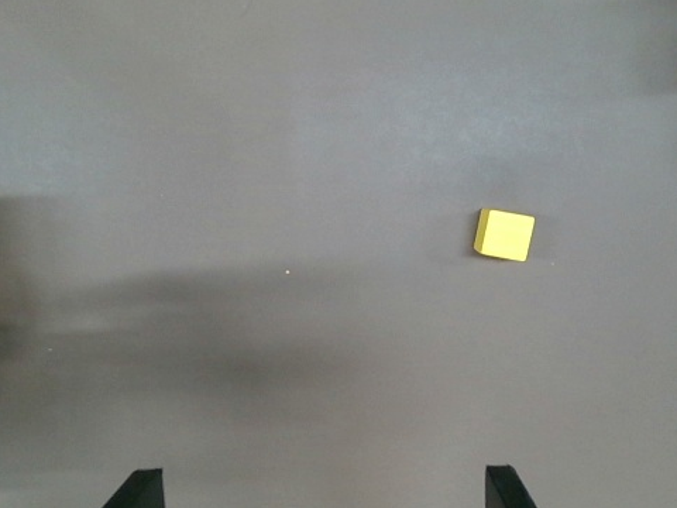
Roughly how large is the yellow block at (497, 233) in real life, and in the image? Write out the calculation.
True span ≈ 5.8 cm
Endpoints: (477, 229), (529, 240)
Span in pixels = √((529 - 477)² + (240 - 229)²) = 53 px
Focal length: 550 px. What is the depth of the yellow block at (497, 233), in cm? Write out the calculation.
Depth = focal length × true span / span in pixels = 550 × 5.8 / 53 = 60.2 cm
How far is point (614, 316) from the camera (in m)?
0.646
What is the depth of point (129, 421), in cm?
68.8
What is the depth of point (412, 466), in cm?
68.7
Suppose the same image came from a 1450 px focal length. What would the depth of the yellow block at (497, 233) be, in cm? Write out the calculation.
Depth = focal length × true span / span in pixels = 1450 × 5.8 / 53 = 158.7 cm
